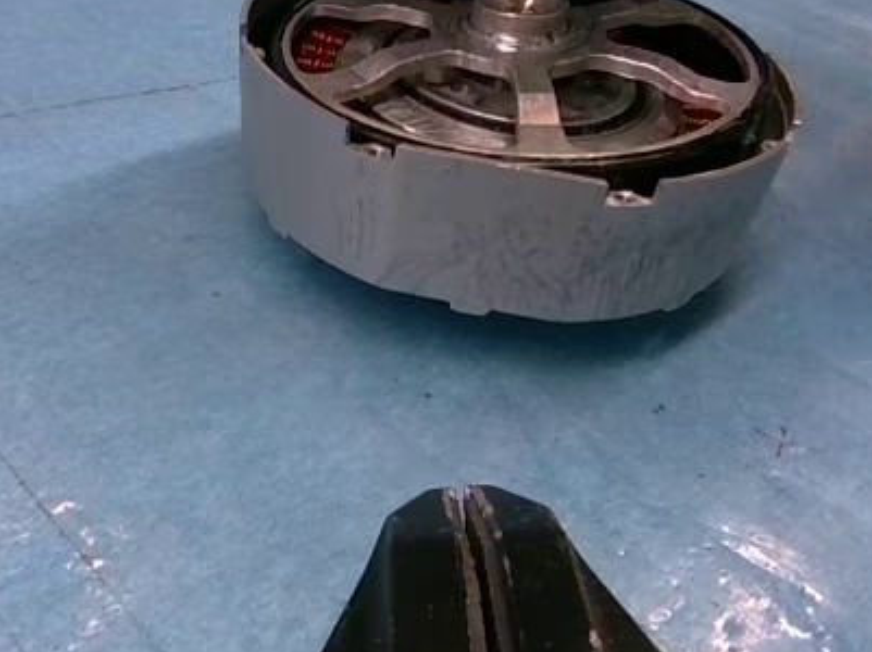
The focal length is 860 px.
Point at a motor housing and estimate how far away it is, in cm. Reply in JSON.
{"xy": [512, 179], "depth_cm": 11.6}
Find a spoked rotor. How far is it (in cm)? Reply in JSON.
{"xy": [520, 59], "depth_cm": 14.1}
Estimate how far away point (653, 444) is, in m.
0.129
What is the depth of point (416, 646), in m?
0.068
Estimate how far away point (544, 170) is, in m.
0.115
